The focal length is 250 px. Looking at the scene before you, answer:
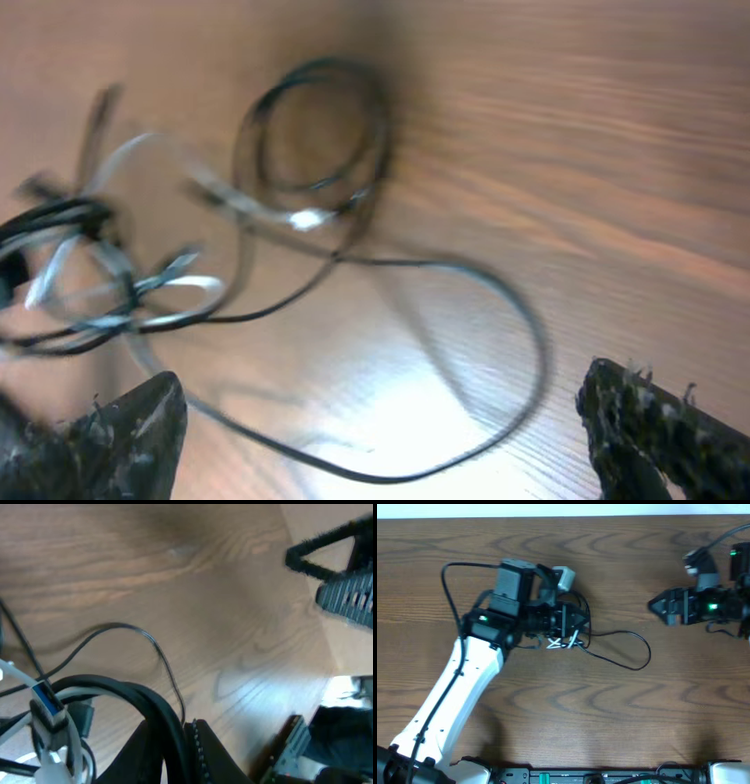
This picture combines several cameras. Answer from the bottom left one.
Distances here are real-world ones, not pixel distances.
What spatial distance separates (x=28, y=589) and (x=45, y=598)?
0.062ft

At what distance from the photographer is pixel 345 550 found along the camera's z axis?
2.356 ft

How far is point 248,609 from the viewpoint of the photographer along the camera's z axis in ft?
1.851

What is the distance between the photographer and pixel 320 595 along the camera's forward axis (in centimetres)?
15.2

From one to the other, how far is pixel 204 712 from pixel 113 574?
10.14 inches

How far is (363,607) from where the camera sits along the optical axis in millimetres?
150

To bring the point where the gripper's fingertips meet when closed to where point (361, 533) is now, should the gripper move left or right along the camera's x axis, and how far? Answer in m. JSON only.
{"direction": "right", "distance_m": 0.151}

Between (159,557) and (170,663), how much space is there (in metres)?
0.174

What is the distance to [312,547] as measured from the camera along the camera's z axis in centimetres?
22.1

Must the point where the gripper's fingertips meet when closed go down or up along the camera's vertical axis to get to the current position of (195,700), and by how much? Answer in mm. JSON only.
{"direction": "down", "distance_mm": 57}

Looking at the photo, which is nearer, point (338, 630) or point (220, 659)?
point (220, 659)

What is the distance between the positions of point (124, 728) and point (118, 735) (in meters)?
0.010

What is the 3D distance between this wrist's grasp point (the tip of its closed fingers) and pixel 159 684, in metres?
0.275

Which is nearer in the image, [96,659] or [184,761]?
[184,761]

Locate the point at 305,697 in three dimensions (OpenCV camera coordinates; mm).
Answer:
(310, 140, 674)

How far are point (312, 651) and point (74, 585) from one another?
2.258 ft

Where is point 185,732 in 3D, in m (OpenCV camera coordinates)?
(0.000, 0.029, 0.084)

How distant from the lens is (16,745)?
238 millimetres

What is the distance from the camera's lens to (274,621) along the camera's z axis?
2.093 feet

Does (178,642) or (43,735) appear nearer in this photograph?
(43,735)

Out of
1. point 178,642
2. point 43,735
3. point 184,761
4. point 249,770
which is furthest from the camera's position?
point 249,770

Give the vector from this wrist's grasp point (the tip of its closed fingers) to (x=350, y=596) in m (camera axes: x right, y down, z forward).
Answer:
(0.100, -0.061, 0.054)

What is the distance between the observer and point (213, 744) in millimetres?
74

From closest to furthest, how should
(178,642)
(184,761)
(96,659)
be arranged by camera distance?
1. (184,761)
2. (96,659)
3. (178,642)

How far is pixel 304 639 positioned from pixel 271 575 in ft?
0.701

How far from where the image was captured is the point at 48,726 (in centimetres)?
13.2

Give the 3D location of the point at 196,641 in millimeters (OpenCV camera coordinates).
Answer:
(16, -5, 435)
